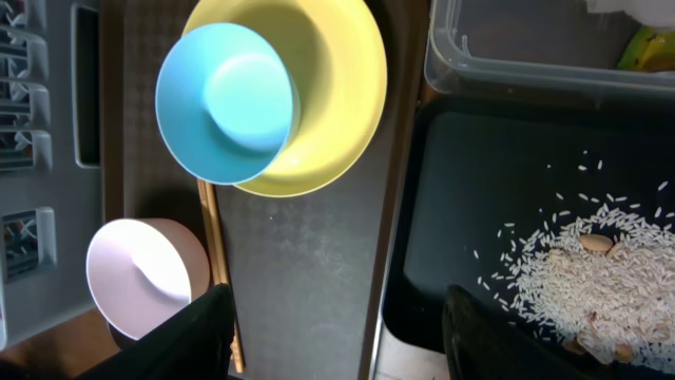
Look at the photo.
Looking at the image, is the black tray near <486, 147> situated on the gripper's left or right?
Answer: Right.
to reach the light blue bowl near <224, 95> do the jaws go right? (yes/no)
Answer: No.
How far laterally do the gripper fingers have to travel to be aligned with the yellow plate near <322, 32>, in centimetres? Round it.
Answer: 1 cm left.
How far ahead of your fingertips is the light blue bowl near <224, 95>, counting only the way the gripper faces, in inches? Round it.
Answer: About 9 in.
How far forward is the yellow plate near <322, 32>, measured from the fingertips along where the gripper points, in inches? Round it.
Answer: About 9 in.
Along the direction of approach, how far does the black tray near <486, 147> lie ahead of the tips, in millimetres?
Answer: About 177 mm.
